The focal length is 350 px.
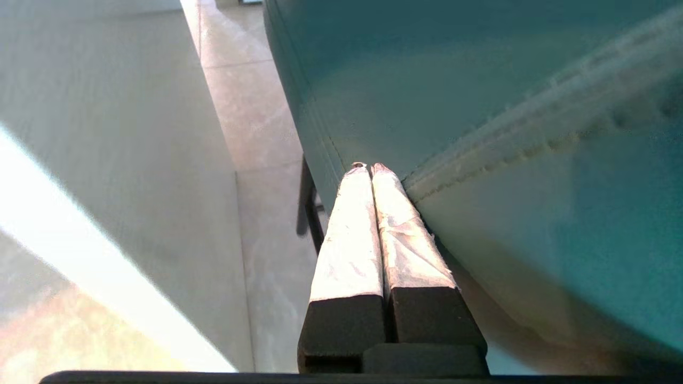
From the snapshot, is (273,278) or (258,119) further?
(258,119)

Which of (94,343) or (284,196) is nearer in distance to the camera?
(94,343)

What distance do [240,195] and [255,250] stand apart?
0.610 ft

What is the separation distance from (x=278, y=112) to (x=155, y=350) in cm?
81.1

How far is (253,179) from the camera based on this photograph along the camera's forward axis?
1.005 m

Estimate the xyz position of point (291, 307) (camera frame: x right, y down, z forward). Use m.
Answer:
(-0.113, 0.245, 0.775)

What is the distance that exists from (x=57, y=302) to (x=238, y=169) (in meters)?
0.523

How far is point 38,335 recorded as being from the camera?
697mm

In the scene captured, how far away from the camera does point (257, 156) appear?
1070mm

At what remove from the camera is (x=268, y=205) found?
0.952 metres

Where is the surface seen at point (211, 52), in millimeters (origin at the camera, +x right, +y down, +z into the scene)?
(-548, -611, 1439)

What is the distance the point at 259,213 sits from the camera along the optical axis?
0.932 m

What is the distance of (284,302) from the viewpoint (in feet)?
2.563

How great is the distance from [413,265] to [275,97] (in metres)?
1.264

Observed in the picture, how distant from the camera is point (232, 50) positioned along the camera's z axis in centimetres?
145.7

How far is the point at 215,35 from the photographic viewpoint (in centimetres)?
153.3

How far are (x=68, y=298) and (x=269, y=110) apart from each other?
0.782m

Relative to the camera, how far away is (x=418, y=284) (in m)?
0.081

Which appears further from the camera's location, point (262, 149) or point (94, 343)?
point (262, 149)

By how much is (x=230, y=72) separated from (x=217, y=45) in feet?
0.763

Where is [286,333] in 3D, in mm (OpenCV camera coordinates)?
(-118, 290, 739)
